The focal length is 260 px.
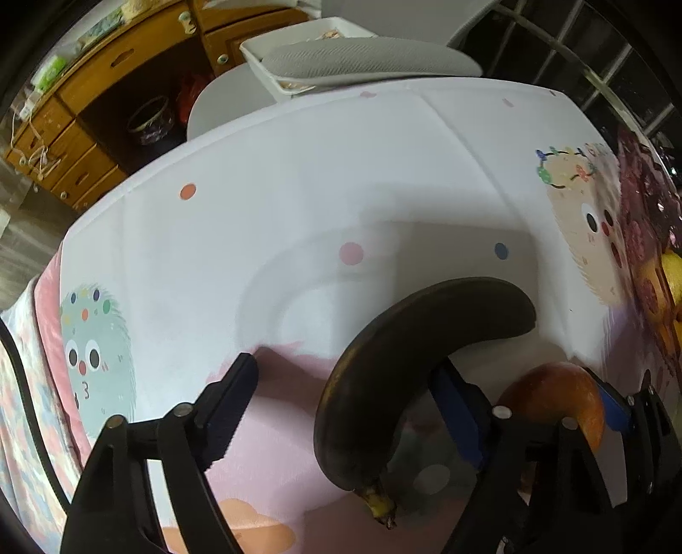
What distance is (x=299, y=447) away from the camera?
11.0 cm

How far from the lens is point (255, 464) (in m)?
0.11

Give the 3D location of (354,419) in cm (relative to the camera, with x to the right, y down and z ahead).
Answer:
(0.6, 4.9, 9.1)

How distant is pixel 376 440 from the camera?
0.09 metres

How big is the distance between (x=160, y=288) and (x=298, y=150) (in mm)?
118

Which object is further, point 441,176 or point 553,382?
point 441,176

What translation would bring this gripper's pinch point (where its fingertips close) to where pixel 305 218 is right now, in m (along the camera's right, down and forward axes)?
(-0.018, -0.072, 0.005)

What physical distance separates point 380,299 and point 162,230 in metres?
0.14

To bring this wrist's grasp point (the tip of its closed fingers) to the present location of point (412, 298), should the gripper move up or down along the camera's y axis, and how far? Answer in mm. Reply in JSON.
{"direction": "up", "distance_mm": 31}

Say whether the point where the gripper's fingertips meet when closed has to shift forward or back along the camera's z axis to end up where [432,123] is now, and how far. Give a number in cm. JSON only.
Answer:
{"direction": "forward", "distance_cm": 2.3}

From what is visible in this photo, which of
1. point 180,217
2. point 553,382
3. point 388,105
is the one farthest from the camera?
point 388,105

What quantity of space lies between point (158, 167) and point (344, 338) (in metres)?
0.18

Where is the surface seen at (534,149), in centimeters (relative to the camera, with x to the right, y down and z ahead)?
(16.6, -11.9, 15.4)

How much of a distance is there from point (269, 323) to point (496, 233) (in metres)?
0.14

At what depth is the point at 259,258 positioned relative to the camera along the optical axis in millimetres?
131

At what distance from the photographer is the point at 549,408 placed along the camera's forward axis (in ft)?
0.23

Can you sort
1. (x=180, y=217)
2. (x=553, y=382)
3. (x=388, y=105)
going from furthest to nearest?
(x=388, y=105), (x=180, y=217), (x=553, y=382)

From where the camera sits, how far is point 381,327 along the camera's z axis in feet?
0.33

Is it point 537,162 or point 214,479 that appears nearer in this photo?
point 214,479

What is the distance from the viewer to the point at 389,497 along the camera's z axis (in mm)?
99

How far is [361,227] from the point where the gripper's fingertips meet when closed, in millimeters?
68

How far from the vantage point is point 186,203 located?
5.47 inches

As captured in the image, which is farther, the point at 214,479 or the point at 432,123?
the point at 432,123

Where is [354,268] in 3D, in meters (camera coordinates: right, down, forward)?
(0.007, -0.010, 0.130)

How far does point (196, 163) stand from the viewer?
145 mm

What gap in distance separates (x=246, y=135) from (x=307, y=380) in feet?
0.52

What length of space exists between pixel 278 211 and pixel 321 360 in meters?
0.08
